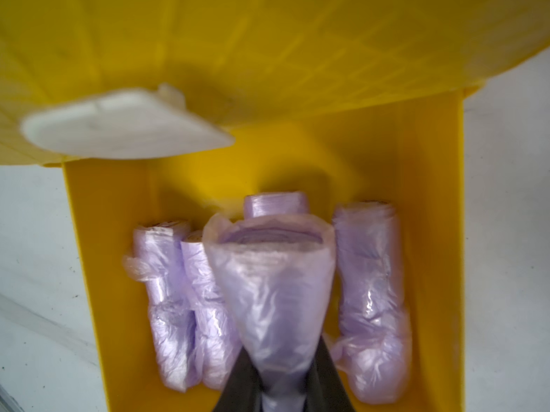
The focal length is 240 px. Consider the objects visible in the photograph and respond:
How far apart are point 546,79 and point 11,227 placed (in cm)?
42.2

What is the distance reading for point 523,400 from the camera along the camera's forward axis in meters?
0.14

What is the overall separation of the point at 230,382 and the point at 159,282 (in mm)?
109

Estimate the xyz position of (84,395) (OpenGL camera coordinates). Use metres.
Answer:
(-0.179, -0.167, -0.229)

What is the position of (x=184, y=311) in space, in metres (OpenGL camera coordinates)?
(-0.060, -0.066, -0.160)

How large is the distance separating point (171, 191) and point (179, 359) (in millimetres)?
109

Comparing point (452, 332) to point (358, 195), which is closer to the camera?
point (452, 332)

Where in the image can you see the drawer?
[436,251]

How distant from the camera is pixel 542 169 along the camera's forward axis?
125 millimetres

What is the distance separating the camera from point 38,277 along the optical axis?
23.1cm

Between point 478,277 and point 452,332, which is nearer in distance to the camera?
point 452,332

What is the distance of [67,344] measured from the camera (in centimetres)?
22.9

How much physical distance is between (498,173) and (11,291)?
0.41 metres

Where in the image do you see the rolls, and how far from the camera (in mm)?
[373, 306], 126 mm

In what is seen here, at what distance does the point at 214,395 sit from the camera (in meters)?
0.16

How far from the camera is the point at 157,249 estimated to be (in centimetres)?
15.2

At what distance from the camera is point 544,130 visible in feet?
0.41

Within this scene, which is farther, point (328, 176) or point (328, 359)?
point (328, 176)

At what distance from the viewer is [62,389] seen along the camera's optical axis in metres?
0.24
